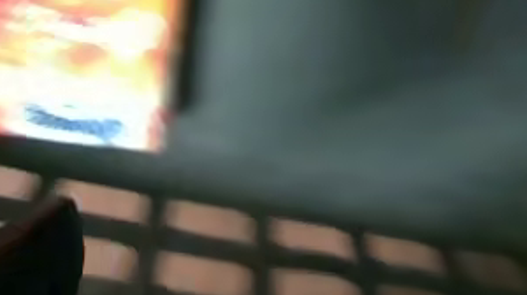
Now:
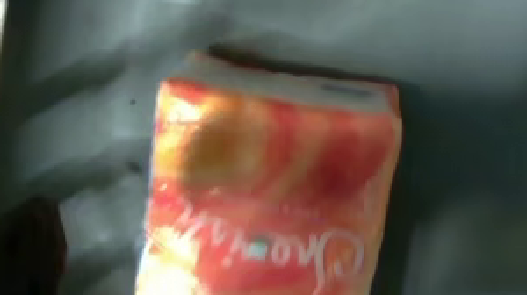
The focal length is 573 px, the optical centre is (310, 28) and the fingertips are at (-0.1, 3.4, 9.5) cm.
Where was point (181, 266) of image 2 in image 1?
[17, 47]
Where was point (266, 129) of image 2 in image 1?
out of view
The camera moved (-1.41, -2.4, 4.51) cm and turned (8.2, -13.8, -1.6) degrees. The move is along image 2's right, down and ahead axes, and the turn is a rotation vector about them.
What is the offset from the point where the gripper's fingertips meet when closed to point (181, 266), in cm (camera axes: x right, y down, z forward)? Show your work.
Match in image 1: (17, 47)
Lens distortion: small
Corrected for the turn = (17, 47) rotated by (-8.2, 13.8, 1.6) degrees = (171, 119)
Parallax in y = 119 - 266 = -147 px
Pixels from centre = 119 - 28 = 91 px
Depth = (focal length * move down - pixels from centre * move ahead) / parallax = (573 * (-2.4) - 91 * 4.51) / (-147) = (-1375.2 - 410.41) / (-147) = -1785.61 / (-147) = 12.1 cm
Right of the camera = (x - centre x) * depth / focal length = (181 - 310) * 12.1 / 573 = -2.7 cm
Down from the camera = (y - centre y) * depth / focal length = (266 - 28) * 12.1 / 573 = 5.0 cm
Offset = (right, down, depth) - fingertips = (-2.7, 5.0, 12.1) - (-0.1, 3.4, 9.5) = (-2.6, 1.6, 2.6) cm
Between the fingers? no
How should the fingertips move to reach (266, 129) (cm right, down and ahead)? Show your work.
Match in image 1: out of view, so can't triangulate
Depth by eye ~ 11.6 cm
Right of the camera = (x - centre x) * depth / focal length = (266 - 310) * 11.6 / 573 = -0.9 cm
Down from the camera = (y - centre y) * depth / focal length = (129 - 28) * 11.6 / 573 = 2.0 cm
Offset = (right, down, depth) - fingertips = (-0.9, 2.0, 11.6) - (-0.1, 3.4, 9.5) = (-0.8, -1.4, 2.1) cm
Between the fingers? no
